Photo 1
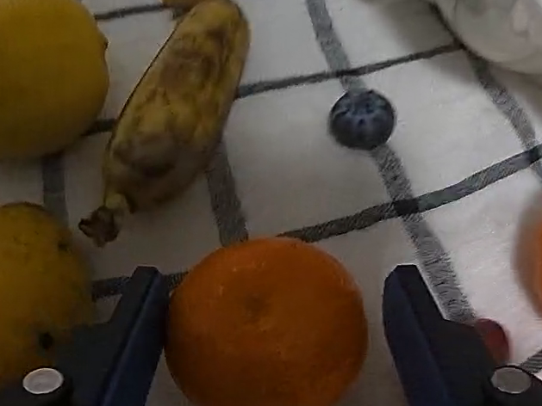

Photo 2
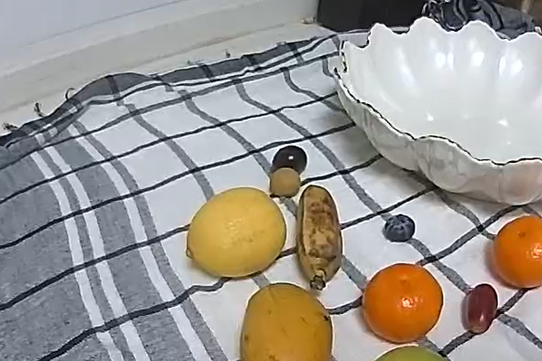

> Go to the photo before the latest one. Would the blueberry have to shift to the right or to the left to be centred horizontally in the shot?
left
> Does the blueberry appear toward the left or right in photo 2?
right
